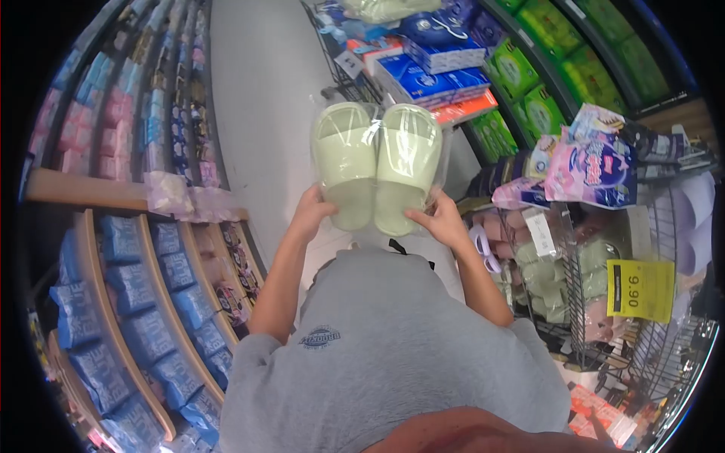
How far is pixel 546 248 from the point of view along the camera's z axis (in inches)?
19.79

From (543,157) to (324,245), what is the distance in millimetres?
1219

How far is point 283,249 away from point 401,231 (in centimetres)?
22.8

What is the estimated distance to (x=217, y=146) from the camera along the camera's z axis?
131.9 centimetres

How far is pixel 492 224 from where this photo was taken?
3.326ft

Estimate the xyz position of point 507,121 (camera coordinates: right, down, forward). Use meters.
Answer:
(0.823, -0.712, 1.127)

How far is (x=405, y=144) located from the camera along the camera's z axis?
0.32 metres

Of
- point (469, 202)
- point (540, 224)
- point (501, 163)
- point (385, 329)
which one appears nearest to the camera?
point (385, 329)

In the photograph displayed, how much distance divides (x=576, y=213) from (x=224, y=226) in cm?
166.8

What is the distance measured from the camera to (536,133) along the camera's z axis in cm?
91.3

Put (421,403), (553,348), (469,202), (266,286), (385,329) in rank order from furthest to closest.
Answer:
(469,202) > (553,348) > (266,286) > (385,329) > (421,403)

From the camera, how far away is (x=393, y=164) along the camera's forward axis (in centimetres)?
33.7

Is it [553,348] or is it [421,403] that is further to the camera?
[553,348]

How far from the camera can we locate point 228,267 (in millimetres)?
996

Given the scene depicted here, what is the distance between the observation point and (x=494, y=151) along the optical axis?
1278 millimetres

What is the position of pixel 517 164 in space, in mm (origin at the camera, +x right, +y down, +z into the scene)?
(612, -308, 819)

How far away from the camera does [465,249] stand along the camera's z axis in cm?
39.3

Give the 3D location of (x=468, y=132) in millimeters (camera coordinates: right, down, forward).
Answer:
(675, -748, 1447)

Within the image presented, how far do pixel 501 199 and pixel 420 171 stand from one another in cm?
44.0

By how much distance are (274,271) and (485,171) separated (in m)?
1.15

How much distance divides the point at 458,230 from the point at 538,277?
24.69 inches

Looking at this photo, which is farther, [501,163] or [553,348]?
[501,163]
